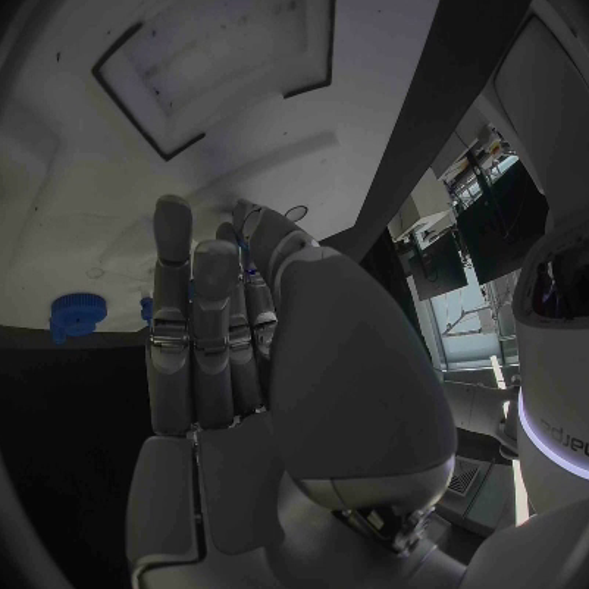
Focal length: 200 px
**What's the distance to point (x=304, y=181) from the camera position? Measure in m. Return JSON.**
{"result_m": 0.130}

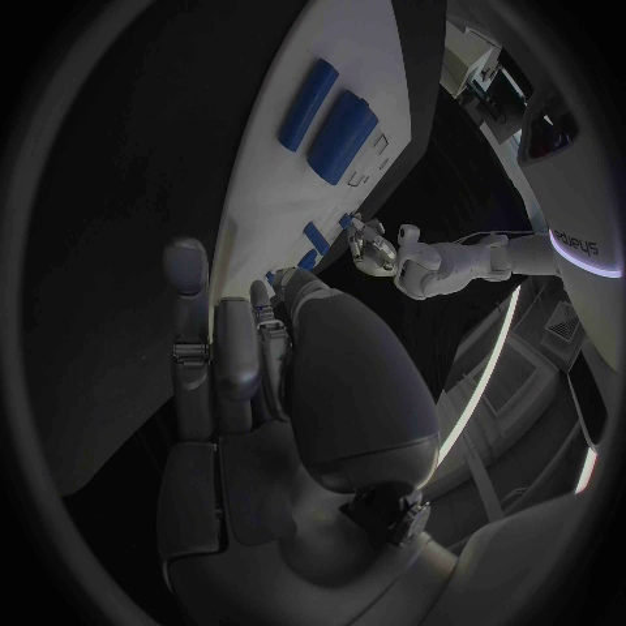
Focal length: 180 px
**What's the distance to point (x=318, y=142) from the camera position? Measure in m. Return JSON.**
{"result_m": 0.107}

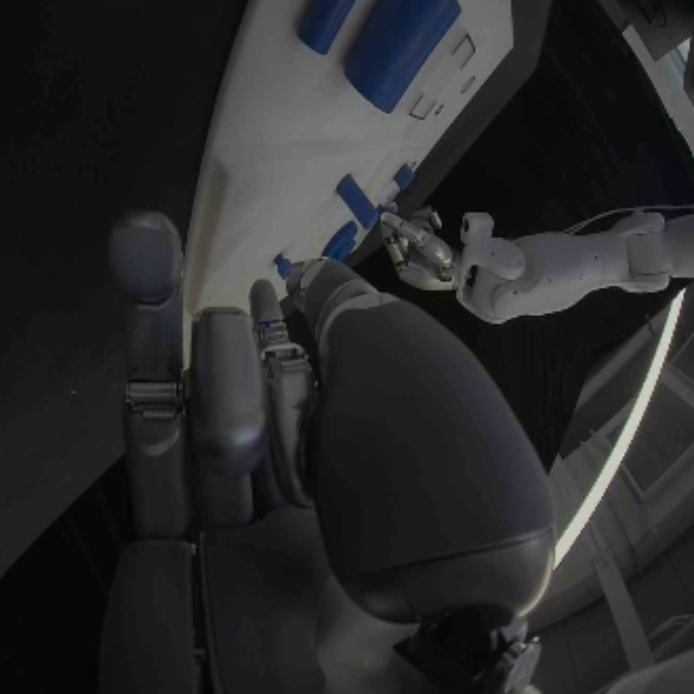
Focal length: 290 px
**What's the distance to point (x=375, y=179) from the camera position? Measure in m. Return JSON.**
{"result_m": 0.288}

